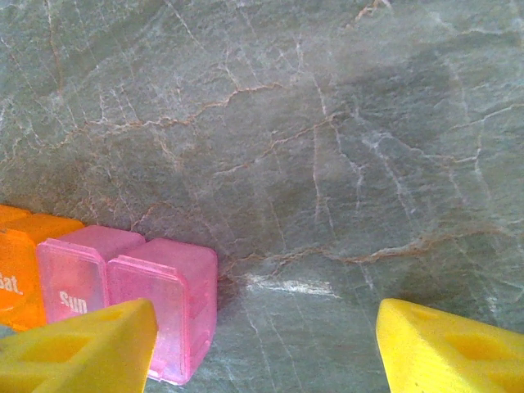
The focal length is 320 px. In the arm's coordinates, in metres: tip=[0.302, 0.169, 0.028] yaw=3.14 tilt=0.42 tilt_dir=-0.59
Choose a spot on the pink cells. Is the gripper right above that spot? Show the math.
Pink cells: at (164, 286)
Spot straight below the gripper: (279, 293)
Gap right in the picture: about -0.028 m
Gap up in the picture: about 0.009 m
Picture right, in the arm's axes = (cos(yaw), sin(yaw)) = (cos(3.14), sin(3.14)) = (-1.000, 0.002)
Picture up, in the arm's axes = (-sin(yaw), cos(yaw)) = (-0.002, -1.000)
Move = gap right * picture right + gap up * picture up = -0.028 * (-1.000, 0.002) + 0.009 * (-0.002, -1.000) = (0.028, -0.009) m
Goal = tip + move = (0.302, 0.169) + (0.028, -0.009) = (0.330, 0.160) m
Length of the move = sqrt(0.028^2 + (-0.009)^2) = 0.029 m
Lined up (within 0.02 m)? 0.029 >= 0.02, so no
